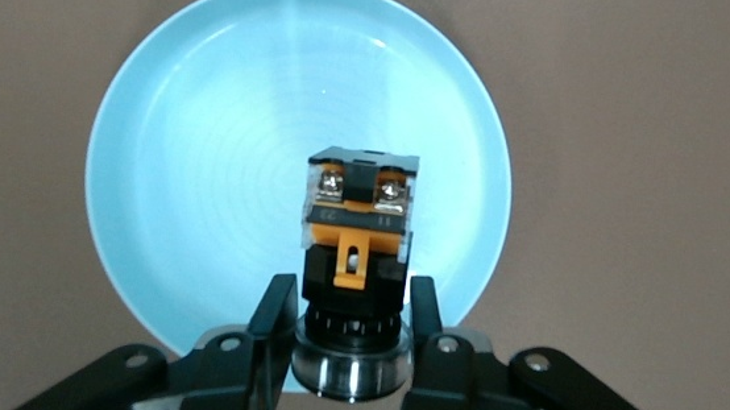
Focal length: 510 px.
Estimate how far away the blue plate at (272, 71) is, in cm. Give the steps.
Real span ≈ 18.3 cm
Edge pixels: (86, 181), (503, 136)
Span in pixels = sqrt((503 - 86)^2 + (181 - 136)^2) = 419 px
Depth = focal length * real span / span in pixels = 510 * 18.3 / 419 = 22.3 cm
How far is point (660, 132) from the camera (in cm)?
24.4
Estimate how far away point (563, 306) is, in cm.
25.5
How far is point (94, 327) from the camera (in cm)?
24.8
